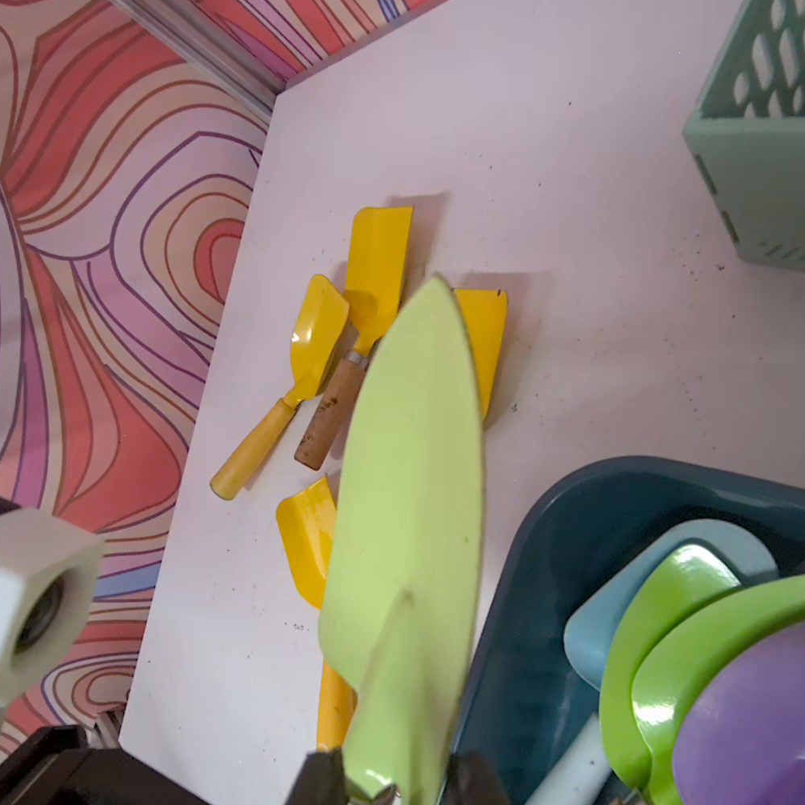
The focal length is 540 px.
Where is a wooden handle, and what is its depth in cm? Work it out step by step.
Location: (246, 460)
Endpoints: (218, 494), (289, 405)
Span in the image = sqrt((289 - 218)^2 + (494 - 405)^2) = 114 px
Real span: about 9.9 cm
Depth = focal length * real span / span in the image = 540 * 9.9 / 114 = 46.9 cm
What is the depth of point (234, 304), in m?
0.59
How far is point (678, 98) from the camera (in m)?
0.28
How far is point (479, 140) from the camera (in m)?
0.38
